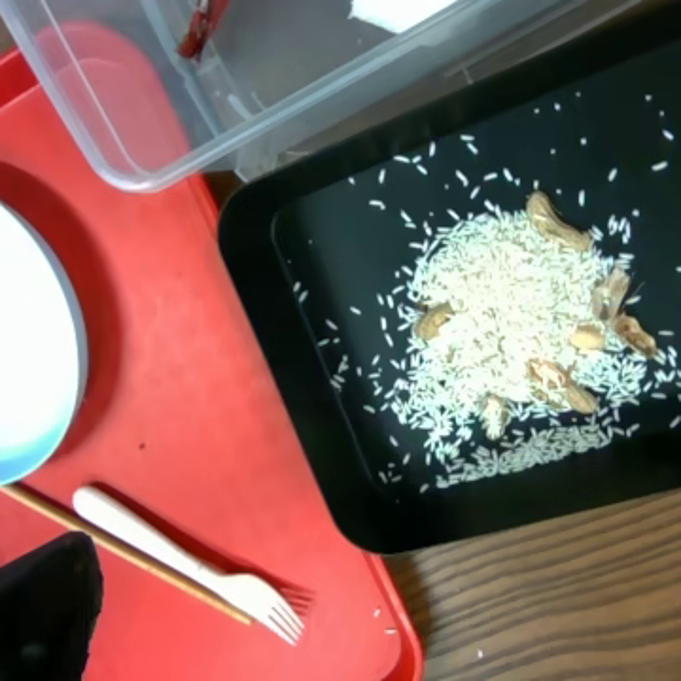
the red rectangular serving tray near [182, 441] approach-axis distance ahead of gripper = 9 inches
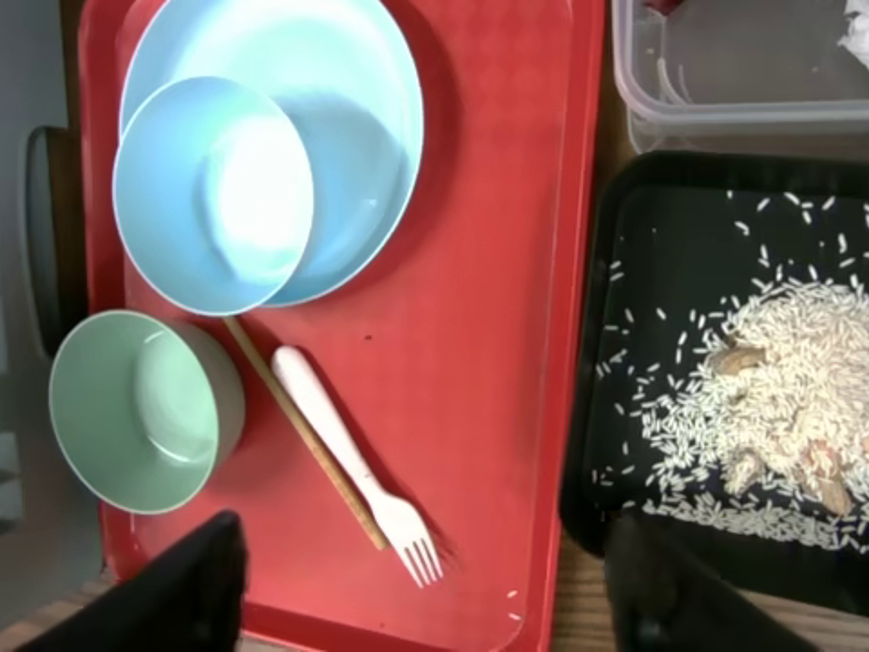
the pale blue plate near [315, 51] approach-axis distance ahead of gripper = 11 inches
